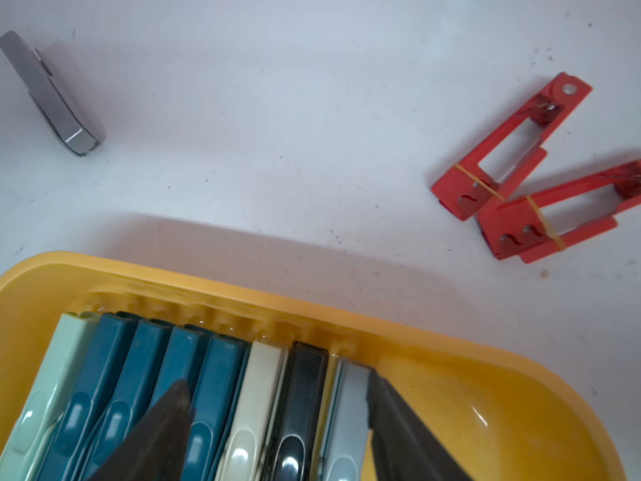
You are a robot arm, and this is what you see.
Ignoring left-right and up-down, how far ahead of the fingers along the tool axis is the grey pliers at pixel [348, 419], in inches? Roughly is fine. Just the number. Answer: 2
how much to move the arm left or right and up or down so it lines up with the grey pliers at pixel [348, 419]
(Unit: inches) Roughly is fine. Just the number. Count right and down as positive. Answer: (1, 4)
